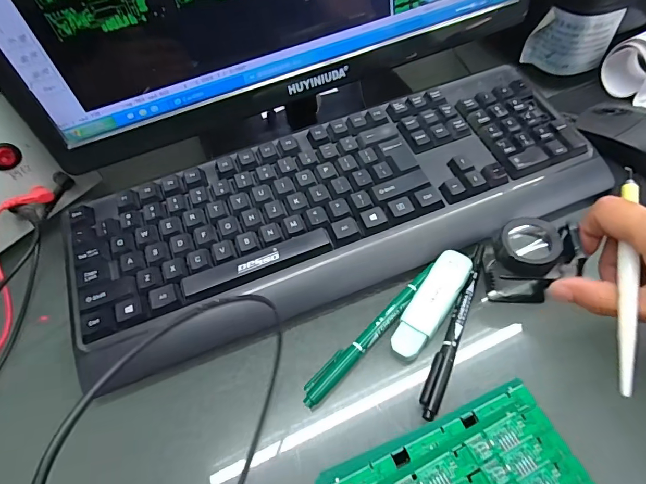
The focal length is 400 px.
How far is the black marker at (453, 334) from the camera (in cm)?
28.4
